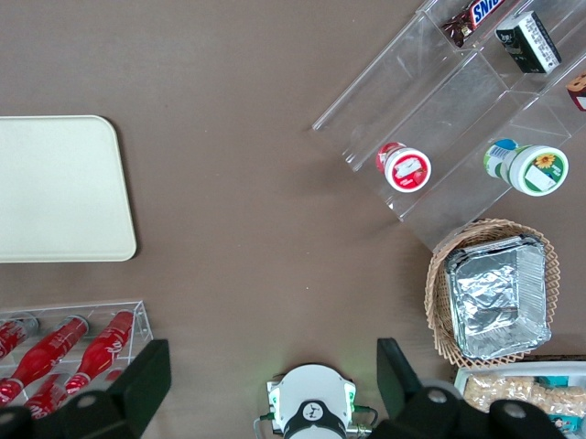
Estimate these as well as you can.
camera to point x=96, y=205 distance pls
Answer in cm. 62.8 cm.
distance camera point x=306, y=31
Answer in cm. 54.6 cm.
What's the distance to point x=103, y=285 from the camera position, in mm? 686 mm.
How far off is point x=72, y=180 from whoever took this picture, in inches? 24.3 in.
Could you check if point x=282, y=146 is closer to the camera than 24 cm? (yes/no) No.
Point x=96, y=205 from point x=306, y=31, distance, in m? 0.450 m.
